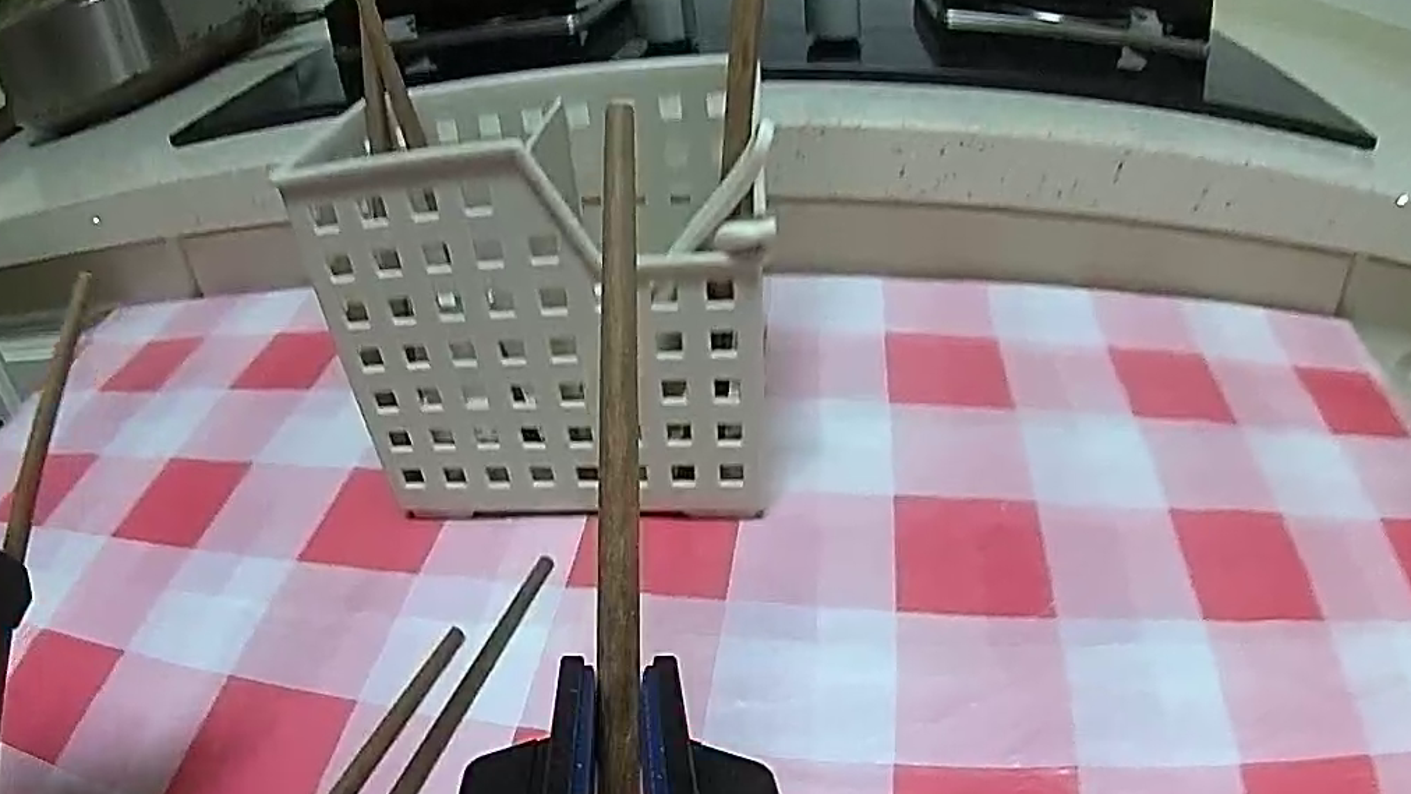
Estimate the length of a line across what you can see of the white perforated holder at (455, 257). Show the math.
Actual span ≈ 16.3 cm
Opposite edges: (523, 74), (523, 512)
Span in the image = 512 - 74 = 438 px
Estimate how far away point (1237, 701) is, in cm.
21.6
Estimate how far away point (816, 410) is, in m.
0.356
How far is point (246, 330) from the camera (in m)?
0.491
